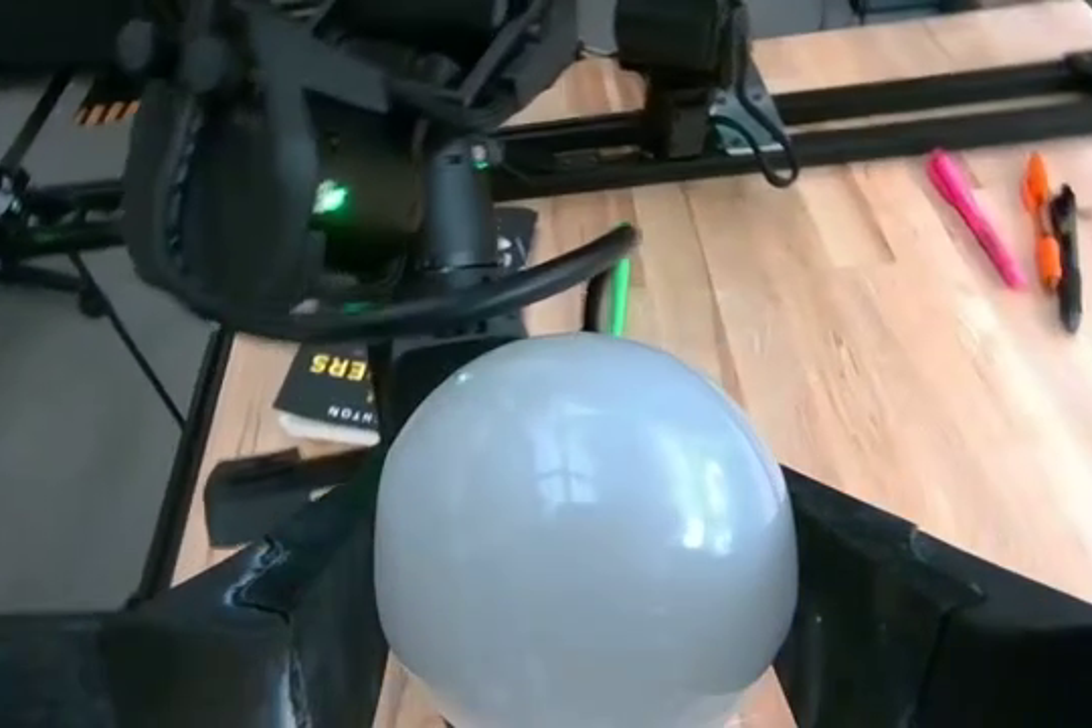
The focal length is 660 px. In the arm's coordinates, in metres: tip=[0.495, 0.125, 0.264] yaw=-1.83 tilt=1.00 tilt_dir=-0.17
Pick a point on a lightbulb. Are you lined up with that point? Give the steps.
Lightbulb: at (583, 520)
Going straight down, the gripper lands at: (574, 479)
Error right in the image ≈ 0.002 m
Error up in the image ≈ -0.019 m
Image right, in the arm's axes = (cos(yaw), sin(yaw)) = (cos(-1.83), sin(-1.83)) = (-0.256, -0.967)
Image up, in the arm's axes = (-sin(yaw), cos(yaw)) = (0.967, -0.256)
Move = error right * image right + error up * image up = 0.002 * (-0.256, -0.967) + (-0.019) * (0.967, -0.256) = (-0.019, 0.003) m
New position = tip + move = (0.495, 0.125) + (-0.019, 0.003) = (0.476, 0.128) m
Distance to move = sqrt((-0.019)^2 + 0.003^2) = 0.019 m
Lined up (within 0.02 m)? 0.019 < 0.02, so yes
